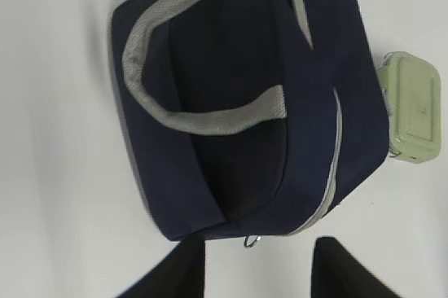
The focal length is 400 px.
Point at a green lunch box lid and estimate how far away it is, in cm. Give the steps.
Position in the image: (409, 80)
Edge pixels: (405, 52), (422, 161)
Size in pixels = √((422 - 405)² + (161 - 52)²) = 110 px
Real size ≈ 15.0 cm
Depth = focal length · real size / size in pixels = 400 · 15.0 / 110 = 54.5 cm
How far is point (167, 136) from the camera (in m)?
0.344
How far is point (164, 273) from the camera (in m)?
0.093
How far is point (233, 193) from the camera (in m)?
0.304
